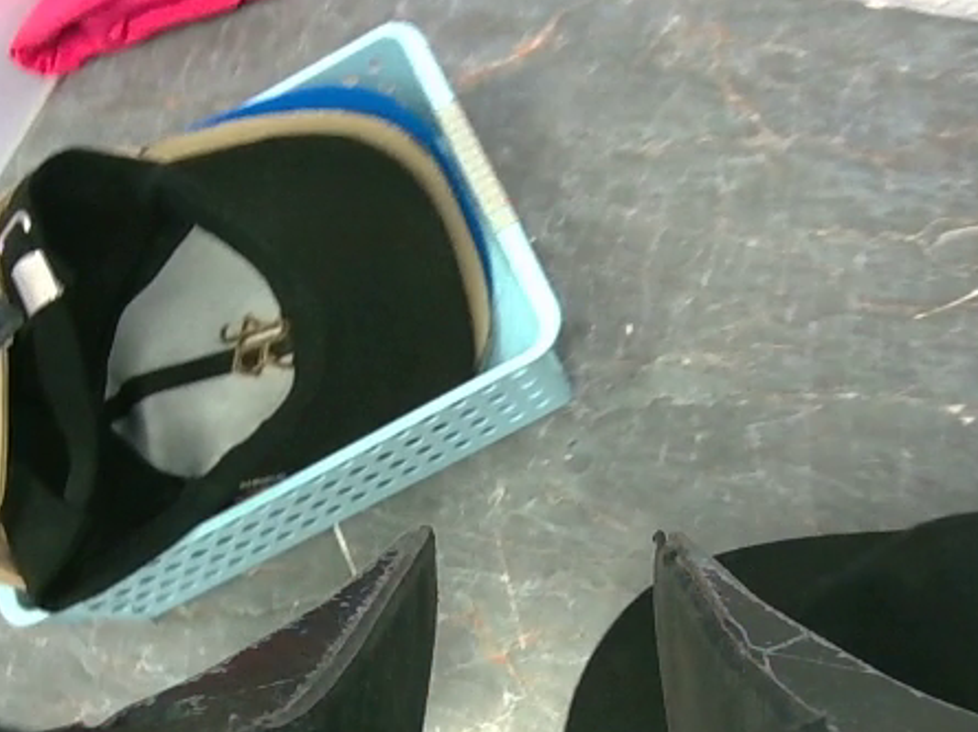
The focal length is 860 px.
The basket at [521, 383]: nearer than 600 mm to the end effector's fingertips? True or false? True.
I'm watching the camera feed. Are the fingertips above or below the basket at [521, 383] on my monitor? Below.
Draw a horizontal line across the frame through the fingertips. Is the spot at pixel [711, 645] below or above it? Below.
